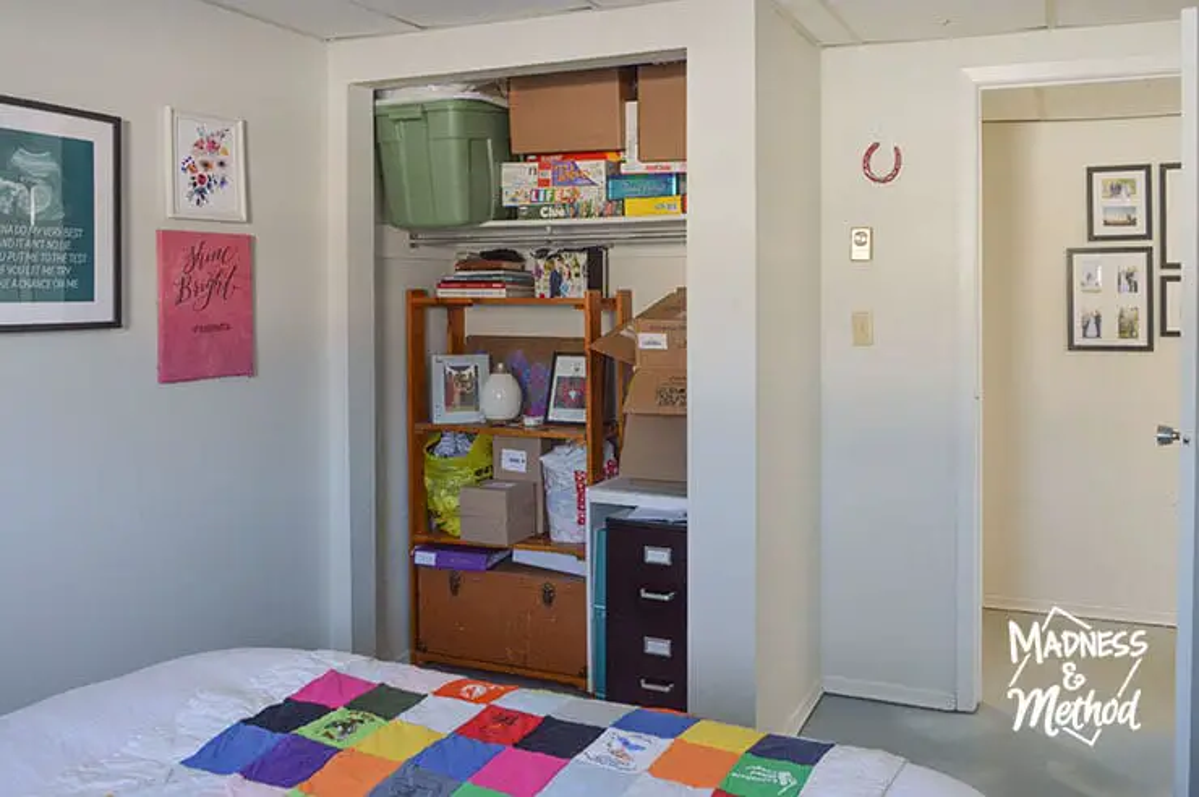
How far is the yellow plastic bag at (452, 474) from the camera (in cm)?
409.0
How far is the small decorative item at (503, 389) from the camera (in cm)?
402.0
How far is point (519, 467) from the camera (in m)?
4.023
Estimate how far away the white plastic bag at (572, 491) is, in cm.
394.1
